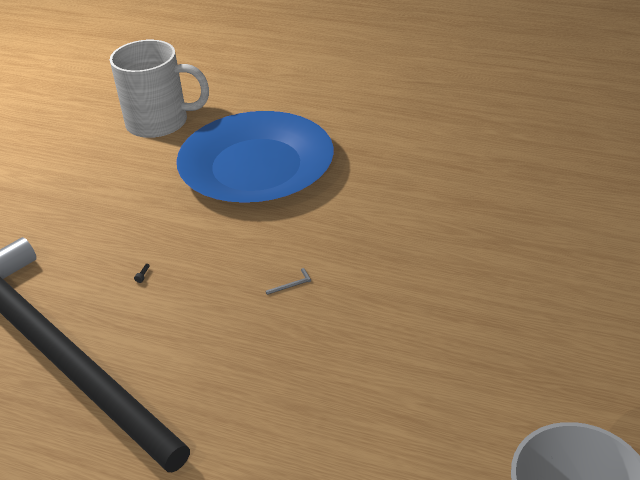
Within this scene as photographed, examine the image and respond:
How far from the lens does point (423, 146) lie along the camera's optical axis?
996 millimetres

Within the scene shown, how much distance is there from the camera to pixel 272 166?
975 millimetres

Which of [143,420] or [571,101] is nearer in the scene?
[143,420]

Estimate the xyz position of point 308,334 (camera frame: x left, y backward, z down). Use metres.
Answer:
(0.011, -0.780, 0.087)

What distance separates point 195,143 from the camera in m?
0.998

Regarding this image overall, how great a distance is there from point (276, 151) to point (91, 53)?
38.4 cm

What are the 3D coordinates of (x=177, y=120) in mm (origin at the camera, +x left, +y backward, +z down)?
(175, -1043, -147)

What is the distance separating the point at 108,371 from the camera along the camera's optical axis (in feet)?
2.491

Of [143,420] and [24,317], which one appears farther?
[24,317]

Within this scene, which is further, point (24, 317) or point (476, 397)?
point (24, 317)

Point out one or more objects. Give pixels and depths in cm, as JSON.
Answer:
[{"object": "hex key", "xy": [291, 284], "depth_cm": 82.7}]

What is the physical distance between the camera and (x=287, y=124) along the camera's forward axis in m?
1.021

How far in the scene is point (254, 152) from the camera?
0.998m

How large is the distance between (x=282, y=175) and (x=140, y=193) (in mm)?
161

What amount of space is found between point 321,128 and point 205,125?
14.0 cm

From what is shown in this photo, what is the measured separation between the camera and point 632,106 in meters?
1.037

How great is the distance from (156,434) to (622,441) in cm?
34.9

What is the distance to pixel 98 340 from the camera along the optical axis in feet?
2.586
